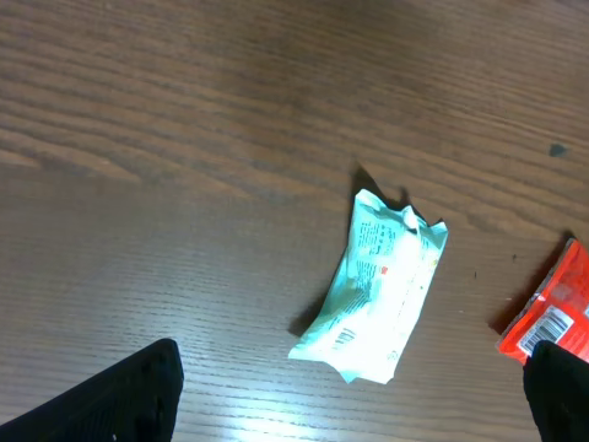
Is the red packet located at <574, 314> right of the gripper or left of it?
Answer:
right
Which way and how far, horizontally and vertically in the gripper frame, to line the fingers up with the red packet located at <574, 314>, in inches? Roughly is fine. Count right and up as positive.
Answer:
7, -5
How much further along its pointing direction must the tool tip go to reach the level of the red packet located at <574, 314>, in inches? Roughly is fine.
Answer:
7
